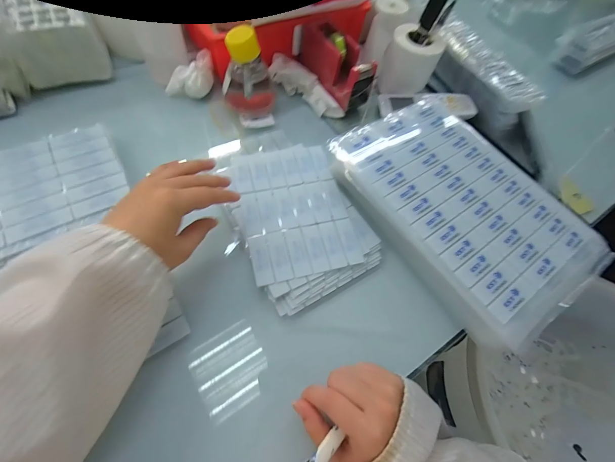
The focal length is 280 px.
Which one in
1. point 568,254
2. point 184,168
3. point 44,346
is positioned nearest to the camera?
point 44,346

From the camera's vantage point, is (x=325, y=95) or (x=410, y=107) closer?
(x=410, y=107)

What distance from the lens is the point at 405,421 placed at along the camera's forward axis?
240mm

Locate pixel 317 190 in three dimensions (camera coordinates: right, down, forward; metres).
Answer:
(0.013, -0.053, 0.377)

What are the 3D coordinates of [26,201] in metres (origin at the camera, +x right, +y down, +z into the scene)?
(-0.306, -0.032, 0.309)

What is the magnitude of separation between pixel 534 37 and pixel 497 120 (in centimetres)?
84.1

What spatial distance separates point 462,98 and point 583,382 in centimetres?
81.4

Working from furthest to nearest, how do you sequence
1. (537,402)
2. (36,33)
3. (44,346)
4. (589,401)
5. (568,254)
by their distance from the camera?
(537,402) > (589,401) > (36,33) > (568,254) > (44,346)

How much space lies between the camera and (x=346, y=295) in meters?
0.338

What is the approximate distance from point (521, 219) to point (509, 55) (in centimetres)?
107.7

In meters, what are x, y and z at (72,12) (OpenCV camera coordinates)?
(-0.317, -0.294, 0.382)

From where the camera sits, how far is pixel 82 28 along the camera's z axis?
1.259 ft

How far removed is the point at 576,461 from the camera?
696mm

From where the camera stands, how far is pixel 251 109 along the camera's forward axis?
17.61 inches

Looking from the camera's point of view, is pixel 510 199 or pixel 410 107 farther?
pixel 410 107

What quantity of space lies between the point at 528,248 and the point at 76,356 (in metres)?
0.426

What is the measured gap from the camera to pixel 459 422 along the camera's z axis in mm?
606

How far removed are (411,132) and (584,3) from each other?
96.1 centimetres

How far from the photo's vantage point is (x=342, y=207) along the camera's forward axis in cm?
37.0

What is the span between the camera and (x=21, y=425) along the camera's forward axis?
0.163 meters

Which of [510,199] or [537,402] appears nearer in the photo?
[510,199]

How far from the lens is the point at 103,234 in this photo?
21.0 cm

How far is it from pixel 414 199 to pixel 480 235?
0.270 feet
